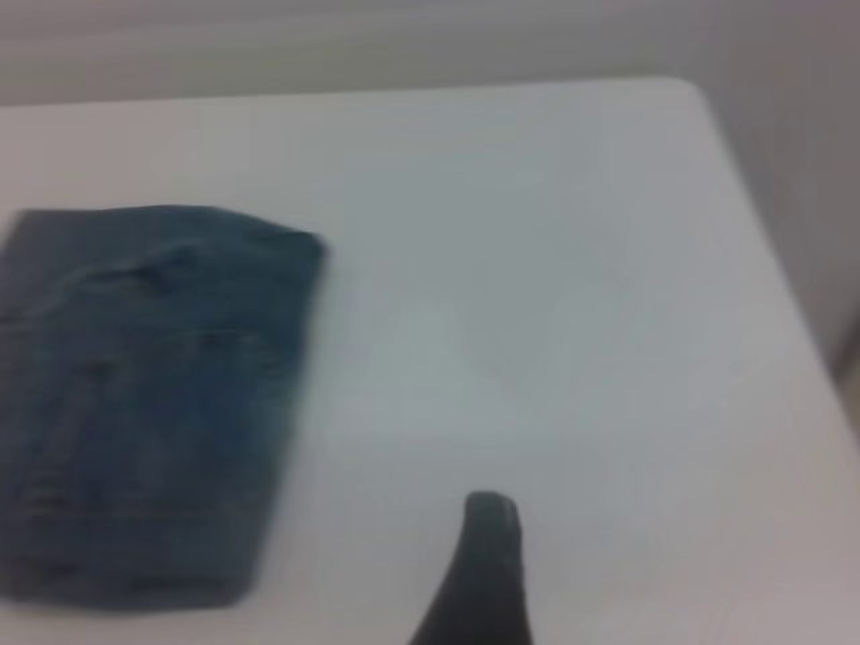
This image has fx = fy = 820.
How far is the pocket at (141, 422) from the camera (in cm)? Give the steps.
Real size ≈ 13.0 cm
Edge pixels: (53, 422), (277, 422)
Size in the image = 277 - 53 = 224 px
Distance from the camera = focal length · real size / size in the image = 820 · 13.0 / 224 = 47.6 cm
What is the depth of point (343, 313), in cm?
55.1
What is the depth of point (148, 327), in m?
0.526
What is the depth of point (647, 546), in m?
0.441
